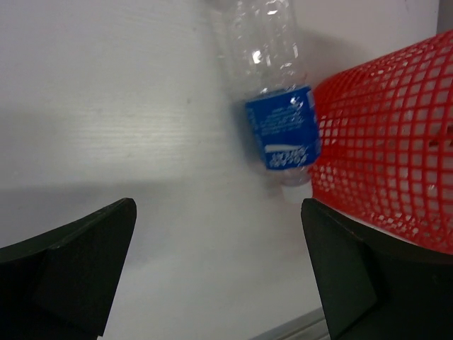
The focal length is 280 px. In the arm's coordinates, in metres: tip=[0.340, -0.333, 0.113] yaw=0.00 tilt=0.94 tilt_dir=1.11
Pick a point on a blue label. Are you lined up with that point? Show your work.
Blue label: at (282, 118)
Spot straight below the gripper: (156, 184)
Gap right in the image ≈ 0.095 m
Gap up in the image ≈ 0.057 m
Image right, in the arm's axes = (cos(yaw), sin(yaw)) = (cos(0.00), sin(0.00)) = (1.000, 0.000)
Image up, in the arm's axes = (-sin(yaw), cos(yaw)) = (0.000, 1.000)
Move = gap right × image right + gap up × image up = 0.095 × (1.000, 0.000) + 0.057 × (0.000, 1.000) = (0.095, 0.057) m
New position = tip + move = (0.340, -0.333) + (0.095, 0.057) = (0.435, -0.276) m
Distance to move = √(0.095² + 0.057²) = 0.111 m
Lined up (within 0.02 m)? 0.111 ≥ 0.02, so no
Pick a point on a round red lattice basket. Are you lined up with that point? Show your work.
Round red lattice basket: at (383, 170)
Spot straight below the gripper: (156, 184)
Gap right in the image ≈ 0.149 m
Gap up in the image ≈ 0.013 m
Image right, in the arm's axes = (cos(yaw), sin(yaw)) = (cos(0.00), sin(0.00)) = (1.000, 0.000)
Image up, in the arm's axes = (-sin(yaw), cos(yaw)) = (0.000, 1.000)
Move = gap right × image right + gap up × image up = 0.149 × (1.000, 0.000) + 0.013 × (0.000, 1.000) = (0.149, 0.013) m
New position = tip + move = (0.340, -0.333) + (0.149, 0.013) = (0.489, -0.320) m
Distance to move = √(0.149² + 0.013²) = 0.150 m
Lined up (within 0.02 m)? 0.150 ≥ 0.02, so no
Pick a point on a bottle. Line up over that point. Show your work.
Bottle: at (255, 31)
Spot straight below the gripper: (156, 184)
Gap right in the image ≈ 0.103 m
Gap up in the image ≈ 0.150 m
Image right, in the arm's axes = (cos(yaw), sin(yaw)) = (cos(0.00), sin(0.00)) = (1.000, 0.000)
Image up, in the arm's axes = (-sin(yaw), cos(yaw)) = (0.000, 1.000)
Move = gap right × image right + gap up × image up = 0.103 × (1.000, 0.000) + 0.150 × (0.000, 1.000) = (0.103, 0.150) m
New position = tip + move = (0.340, -0.333) + (0.103, 0.150) = (0.443, -0.183) m
Distance to move = √(0.103² + 0.150²) = 0.182 m
Lined up to begin with (within 0.02 m)? 0.182 ≥ 0.02, so no
